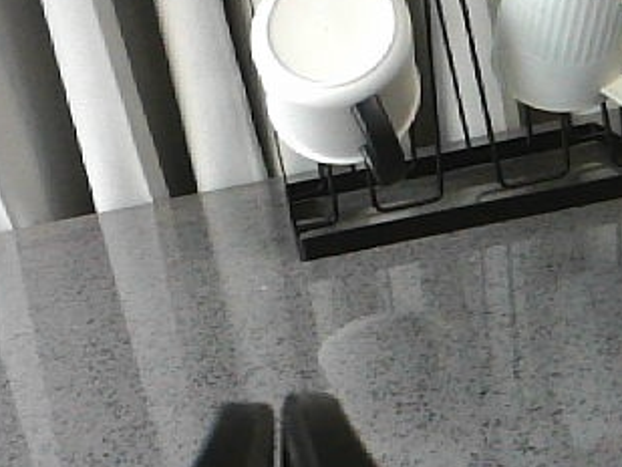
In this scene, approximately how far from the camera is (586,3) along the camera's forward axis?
20.51 inches

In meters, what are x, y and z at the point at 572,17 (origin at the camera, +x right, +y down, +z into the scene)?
(0.140, -0.116, 0.530)

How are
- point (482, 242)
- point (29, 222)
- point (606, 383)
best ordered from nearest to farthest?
point (606, 383) → point (482, 242) → point (29, 222)

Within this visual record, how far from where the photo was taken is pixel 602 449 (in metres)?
0.347

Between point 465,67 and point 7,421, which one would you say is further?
point 465,67

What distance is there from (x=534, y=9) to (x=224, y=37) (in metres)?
0.275

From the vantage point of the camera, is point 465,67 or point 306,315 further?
point 465,67

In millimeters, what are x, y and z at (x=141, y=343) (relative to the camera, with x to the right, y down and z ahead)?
(-88, 57, 513)

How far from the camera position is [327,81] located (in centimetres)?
50.9

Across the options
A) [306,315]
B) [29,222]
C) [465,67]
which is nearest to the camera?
[306,315]

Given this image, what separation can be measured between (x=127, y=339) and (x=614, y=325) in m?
0.245

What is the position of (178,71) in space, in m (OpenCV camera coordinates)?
(-0.101, -0.124, 0.750)

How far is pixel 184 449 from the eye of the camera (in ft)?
1.316

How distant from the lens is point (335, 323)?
1.606 feet

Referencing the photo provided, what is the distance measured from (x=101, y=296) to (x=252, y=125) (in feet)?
0.745

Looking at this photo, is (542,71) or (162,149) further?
(162,149)

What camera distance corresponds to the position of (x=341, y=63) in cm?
51.1

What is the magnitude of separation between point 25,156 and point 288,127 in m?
0.295

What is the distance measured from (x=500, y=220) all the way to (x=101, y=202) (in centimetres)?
33.7

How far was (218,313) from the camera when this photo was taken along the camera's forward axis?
532 millimetres

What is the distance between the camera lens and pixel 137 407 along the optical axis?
1.461 feet

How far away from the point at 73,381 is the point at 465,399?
19.9 centimetres

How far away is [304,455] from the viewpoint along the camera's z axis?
0.314ft
